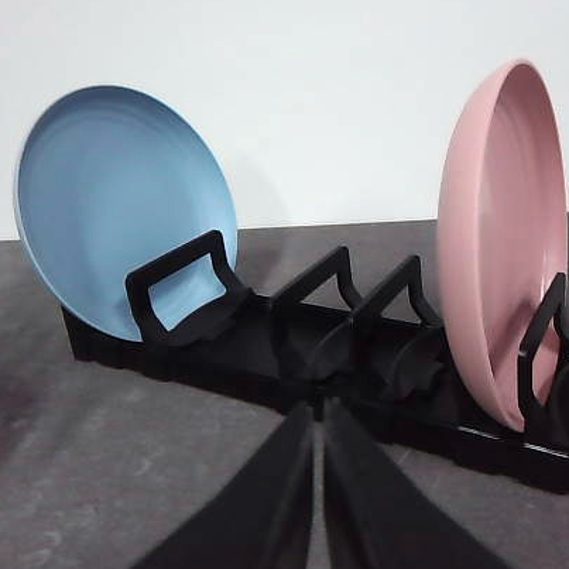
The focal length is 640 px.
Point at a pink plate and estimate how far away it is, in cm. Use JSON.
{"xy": [508, 237], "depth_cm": 40.2}
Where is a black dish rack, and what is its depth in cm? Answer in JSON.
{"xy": [417, 372], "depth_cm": 41.6}
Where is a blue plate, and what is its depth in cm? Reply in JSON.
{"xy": [122, 211], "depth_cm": 50.7}
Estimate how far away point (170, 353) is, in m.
0.458
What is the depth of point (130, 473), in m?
0.374
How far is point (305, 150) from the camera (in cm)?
72.9
